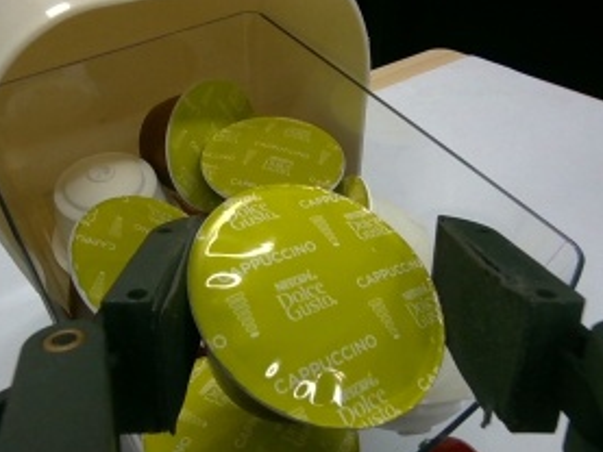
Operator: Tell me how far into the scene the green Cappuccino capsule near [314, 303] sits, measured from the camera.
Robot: ~8.2 centimeters
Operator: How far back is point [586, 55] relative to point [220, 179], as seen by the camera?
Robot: ~81.4 centimeters
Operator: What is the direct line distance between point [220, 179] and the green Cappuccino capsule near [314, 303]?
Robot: ~9.6 centimeters
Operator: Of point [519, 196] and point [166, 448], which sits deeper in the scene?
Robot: Point [519, 196]
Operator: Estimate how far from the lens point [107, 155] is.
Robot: ~17.8 centimeters
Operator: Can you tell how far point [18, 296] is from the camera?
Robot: ~32.0 centimeters
